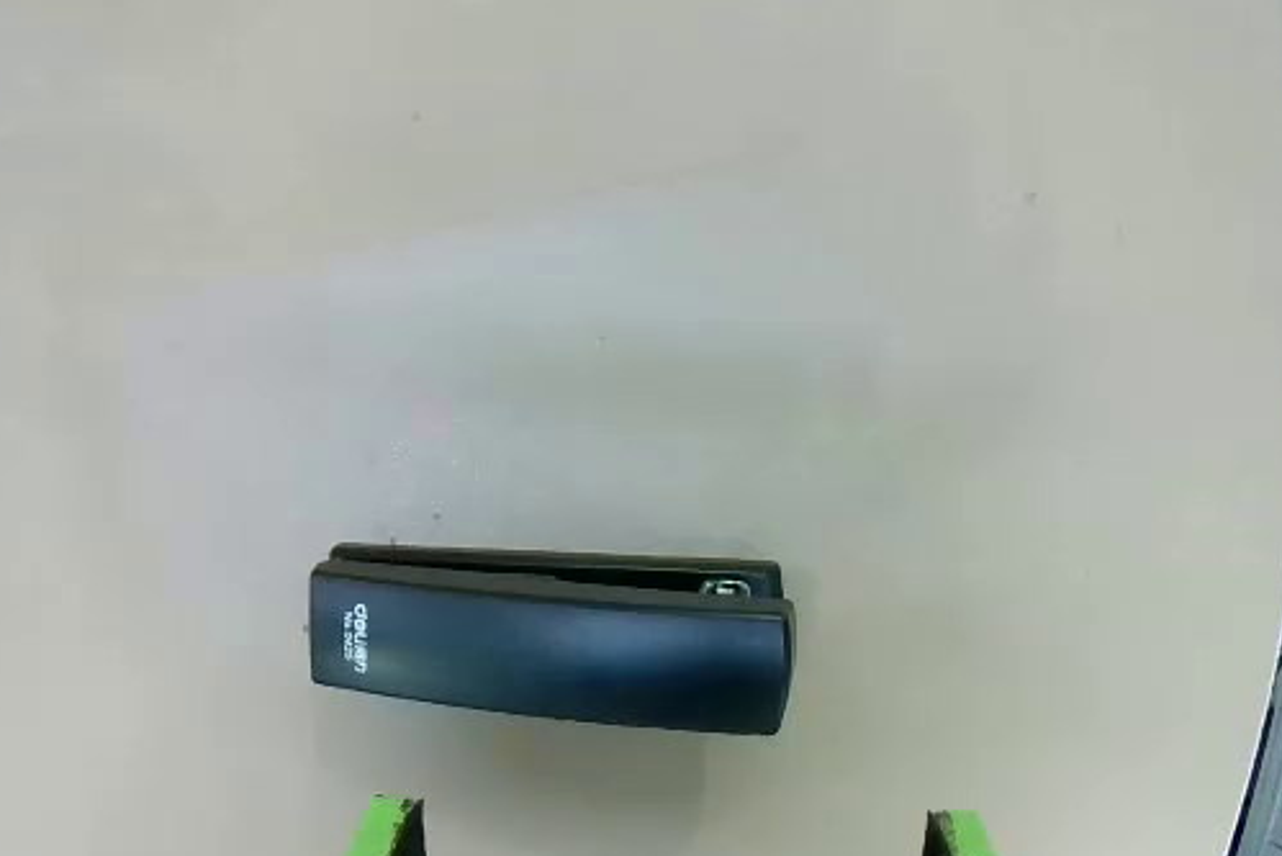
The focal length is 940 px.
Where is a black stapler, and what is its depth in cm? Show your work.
Position in the image: (676, 643)
Edge pixels: (312, 629), (792, 649)
Size in the image = sqrt((792 - 312)^2 + (649 - 629)^2) = 480 px
True size: about 9.9 cm
Depth = focal length * true size / size in the image = 940 * 9.9 / 480 = 19.4 cm
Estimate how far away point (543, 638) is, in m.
0.18
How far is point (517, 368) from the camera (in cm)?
22.9
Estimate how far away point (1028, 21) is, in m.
0.21
